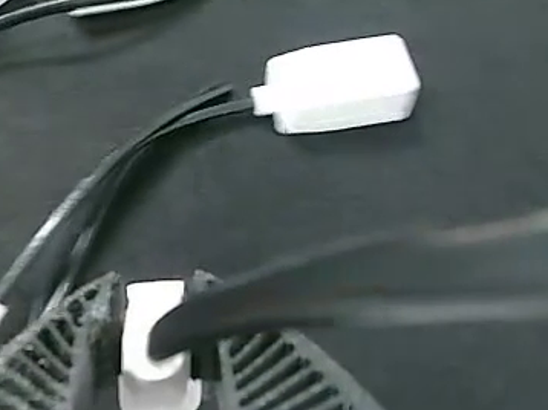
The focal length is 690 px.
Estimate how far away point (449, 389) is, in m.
0.210
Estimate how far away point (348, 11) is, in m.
0.301
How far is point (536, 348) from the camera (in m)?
0.218
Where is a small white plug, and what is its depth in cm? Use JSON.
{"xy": [339, 86], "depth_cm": 25.2}
